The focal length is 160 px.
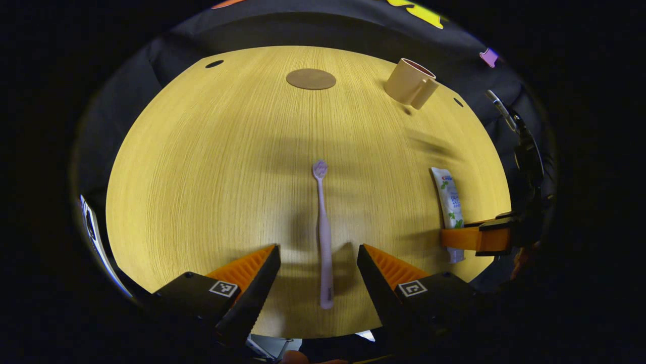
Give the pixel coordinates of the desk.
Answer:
(202, 167)

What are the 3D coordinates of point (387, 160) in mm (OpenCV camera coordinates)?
(80, -35, 185)

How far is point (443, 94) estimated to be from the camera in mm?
318

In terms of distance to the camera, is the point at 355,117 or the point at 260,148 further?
the point at 355,117

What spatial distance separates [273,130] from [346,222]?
0.141 metres

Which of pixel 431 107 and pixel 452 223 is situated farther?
pixel 431 107

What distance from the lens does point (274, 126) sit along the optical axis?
17.4cm

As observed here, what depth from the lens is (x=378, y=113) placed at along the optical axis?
213 millimetres

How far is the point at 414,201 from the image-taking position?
0.172 m

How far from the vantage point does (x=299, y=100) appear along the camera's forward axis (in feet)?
0.643

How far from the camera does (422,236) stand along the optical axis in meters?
0.158

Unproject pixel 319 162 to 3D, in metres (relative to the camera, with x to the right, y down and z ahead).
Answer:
(-0.003, -0.027, 0.166)

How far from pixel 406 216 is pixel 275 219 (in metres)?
0.141

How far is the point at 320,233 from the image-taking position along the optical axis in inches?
5.49

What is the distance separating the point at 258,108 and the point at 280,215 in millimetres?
158

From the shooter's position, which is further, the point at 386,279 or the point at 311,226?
the point at 311,226

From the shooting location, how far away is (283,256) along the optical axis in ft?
0.428

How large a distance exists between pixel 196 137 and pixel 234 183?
0.326 ft
